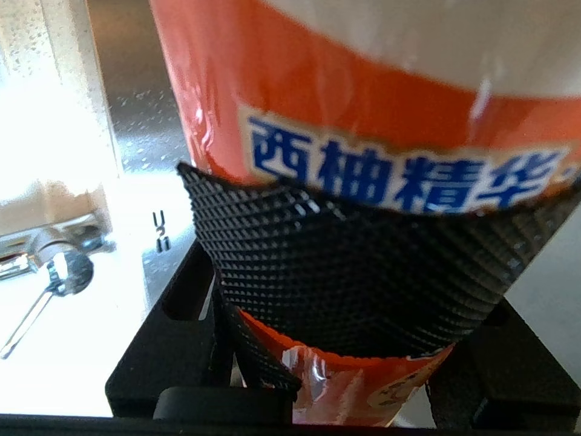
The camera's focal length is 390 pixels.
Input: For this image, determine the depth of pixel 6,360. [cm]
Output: 46.5 cm
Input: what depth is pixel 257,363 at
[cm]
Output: 8.7 cm
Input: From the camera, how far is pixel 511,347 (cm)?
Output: 8.2 cm
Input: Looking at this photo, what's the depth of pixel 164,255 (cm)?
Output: 44.4 cm
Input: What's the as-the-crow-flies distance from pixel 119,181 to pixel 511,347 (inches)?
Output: 15.4 in
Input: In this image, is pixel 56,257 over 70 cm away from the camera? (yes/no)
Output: no
